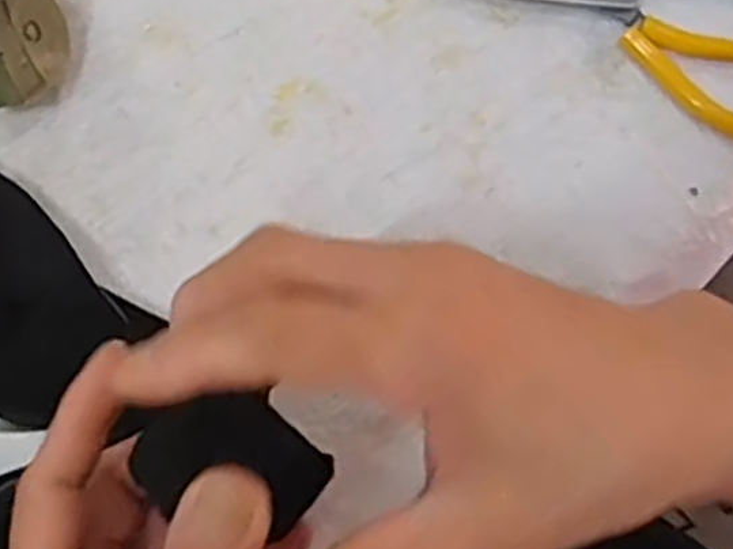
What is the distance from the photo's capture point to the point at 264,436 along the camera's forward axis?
284 mm

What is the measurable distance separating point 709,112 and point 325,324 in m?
0.258

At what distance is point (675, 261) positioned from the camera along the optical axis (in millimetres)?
402

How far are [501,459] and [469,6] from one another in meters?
0.252

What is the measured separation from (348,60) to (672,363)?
8.39 inches

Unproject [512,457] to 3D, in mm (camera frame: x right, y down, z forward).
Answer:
(33, 41, 229)

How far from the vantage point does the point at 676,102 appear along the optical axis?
413 millimetres

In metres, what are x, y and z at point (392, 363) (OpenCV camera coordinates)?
(0.005, 0.020, 0.226)

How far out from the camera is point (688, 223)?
0.406 meters

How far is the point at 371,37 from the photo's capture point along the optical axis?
409mm

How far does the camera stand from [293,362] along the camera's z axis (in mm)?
226

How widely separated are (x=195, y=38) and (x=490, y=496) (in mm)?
254

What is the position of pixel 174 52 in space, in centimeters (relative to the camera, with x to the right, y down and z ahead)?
(-8.7, -10.0, 39.7)

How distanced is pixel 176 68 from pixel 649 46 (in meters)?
0.212

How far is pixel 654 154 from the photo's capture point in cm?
40.9

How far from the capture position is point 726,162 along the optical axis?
1.349 ft

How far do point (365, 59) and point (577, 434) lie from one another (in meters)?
0.225

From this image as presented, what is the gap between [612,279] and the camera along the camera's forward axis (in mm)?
393
